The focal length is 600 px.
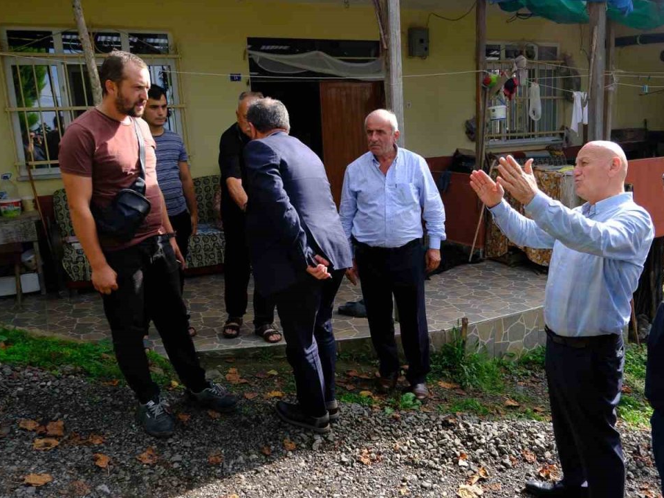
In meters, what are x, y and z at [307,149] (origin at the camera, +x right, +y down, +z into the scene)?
(-0.14, -0.58, 3.54)

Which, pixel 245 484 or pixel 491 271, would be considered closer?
pixel 245 484

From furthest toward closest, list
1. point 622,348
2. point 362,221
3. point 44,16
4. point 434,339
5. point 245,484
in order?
point 44,16 → point 434,339 → point 362,221 → point 245,484 → point 622,348

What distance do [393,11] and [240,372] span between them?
3.10 metres

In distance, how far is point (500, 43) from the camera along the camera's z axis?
934 centimetres

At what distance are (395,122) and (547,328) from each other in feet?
6.01

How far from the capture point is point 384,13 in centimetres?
491

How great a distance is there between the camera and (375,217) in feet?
13.4

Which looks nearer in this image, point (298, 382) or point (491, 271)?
point (298, 382)

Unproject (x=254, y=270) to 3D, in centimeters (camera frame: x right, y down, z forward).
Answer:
(-43, 12, 340)

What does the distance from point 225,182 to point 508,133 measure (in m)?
6.34

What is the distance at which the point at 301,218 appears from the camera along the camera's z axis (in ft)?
11.1

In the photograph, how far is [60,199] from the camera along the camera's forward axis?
6504mm

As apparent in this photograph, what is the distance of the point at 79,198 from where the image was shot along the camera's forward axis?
3062mm

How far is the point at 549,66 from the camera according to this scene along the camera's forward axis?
9.91 metres

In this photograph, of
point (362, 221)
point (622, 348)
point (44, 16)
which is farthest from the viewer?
point (44, 16)

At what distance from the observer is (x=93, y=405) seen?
3797 mm

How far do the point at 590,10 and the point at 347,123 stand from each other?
3.35 m

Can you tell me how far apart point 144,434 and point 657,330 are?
283cm

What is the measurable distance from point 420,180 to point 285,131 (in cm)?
113

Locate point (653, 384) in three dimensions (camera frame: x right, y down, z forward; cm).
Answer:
(103, 43, 187)

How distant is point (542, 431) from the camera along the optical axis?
4026 mm

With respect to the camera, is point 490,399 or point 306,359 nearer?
point 306,359
